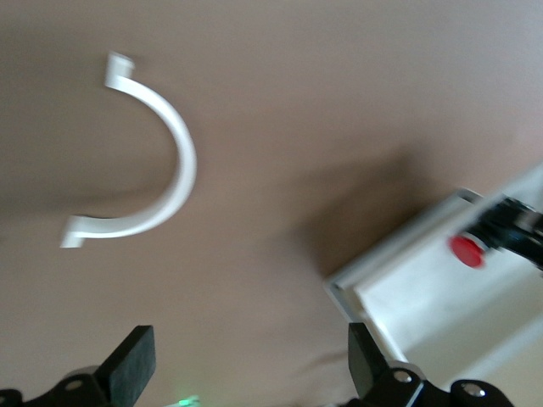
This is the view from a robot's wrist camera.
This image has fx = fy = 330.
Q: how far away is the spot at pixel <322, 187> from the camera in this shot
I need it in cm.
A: 43.9 centimetres
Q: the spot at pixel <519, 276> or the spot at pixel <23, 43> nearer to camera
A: the spot at pixel <23, 43>
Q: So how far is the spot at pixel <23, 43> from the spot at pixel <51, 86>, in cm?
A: 3.4 centimetres
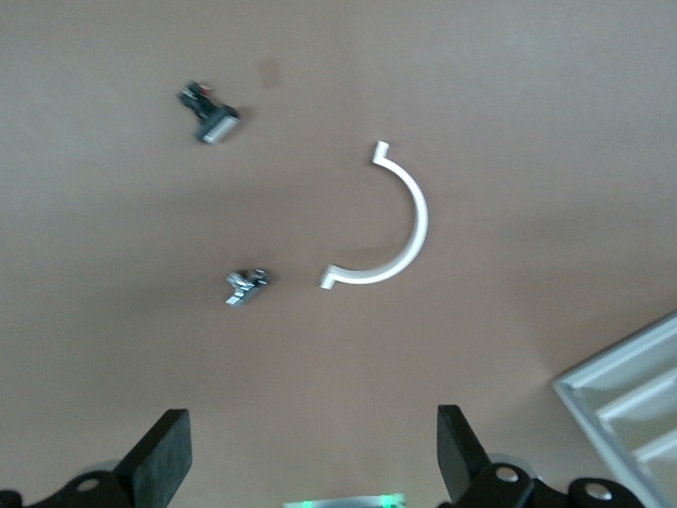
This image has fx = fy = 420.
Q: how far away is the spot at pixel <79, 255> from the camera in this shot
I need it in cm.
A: 54.9 centimetres
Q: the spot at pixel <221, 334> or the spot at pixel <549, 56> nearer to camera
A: the spot at pixel <549, 56>
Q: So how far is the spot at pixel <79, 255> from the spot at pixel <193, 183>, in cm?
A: 18.6 centimetres
